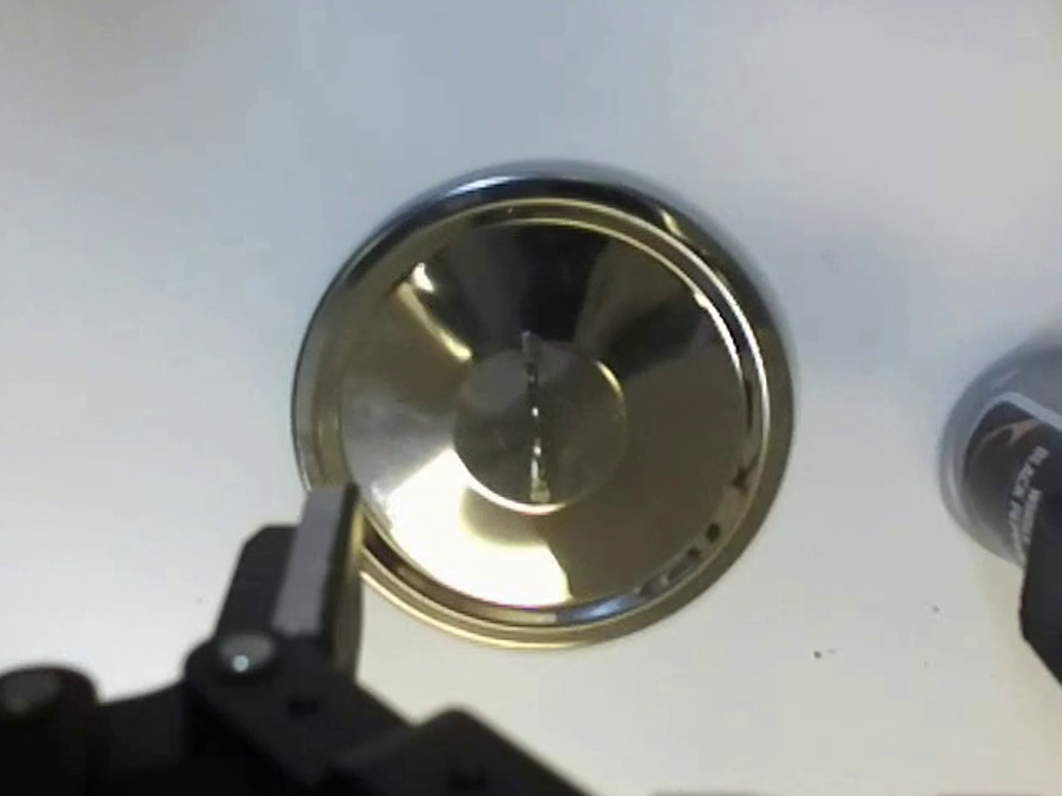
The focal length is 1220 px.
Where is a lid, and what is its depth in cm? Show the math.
Location: (544, 384)
Endpoints: (415, 202), (672, 608)
Span in the image = sqrt((672 - 415)^2 + (608 - 202)^2) = 481 px
Real span ≈ 9.9 cm
Depth = focal length * real span / span in the image = 1220 * 9.9 / 481 = 25.1 cm
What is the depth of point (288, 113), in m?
0.235
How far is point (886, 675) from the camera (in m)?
0.260
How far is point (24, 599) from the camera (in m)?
0.269
